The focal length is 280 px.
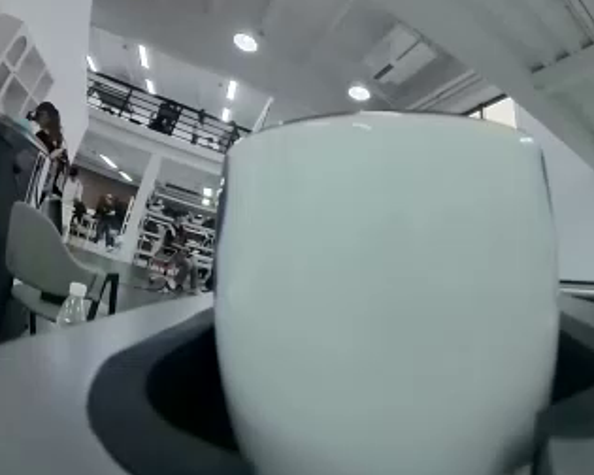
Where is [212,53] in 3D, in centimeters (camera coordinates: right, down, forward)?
(-227.3, -418.5, 602.4)

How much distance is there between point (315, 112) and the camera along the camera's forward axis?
7.160 meters

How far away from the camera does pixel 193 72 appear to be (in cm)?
682.2

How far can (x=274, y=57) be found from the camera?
6.171 m

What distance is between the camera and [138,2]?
5.081m

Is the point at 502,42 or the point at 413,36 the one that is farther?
the point at 413,36

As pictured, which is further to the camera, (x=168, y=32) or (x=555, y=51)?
(x=168, y=32)

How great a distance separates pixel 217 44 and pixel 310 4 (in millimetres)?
2624

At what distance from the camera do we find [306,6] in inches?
175.44

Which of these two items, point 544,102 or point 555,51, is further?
point 544,102

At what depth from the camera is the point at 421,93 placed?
5.347 metres

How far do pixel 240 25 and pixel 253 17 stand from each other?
53.1 cm

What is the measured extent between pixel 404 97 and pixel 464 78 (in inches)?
70.23

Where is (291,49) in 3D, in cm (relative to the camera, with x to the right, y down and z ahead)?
(-34.5, -422.7, 571.8)

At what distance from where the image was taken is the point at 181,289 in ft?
15.303

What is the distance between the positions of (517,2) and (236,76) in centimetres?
665.8

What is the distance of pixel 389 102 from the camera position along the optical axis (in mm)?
6328
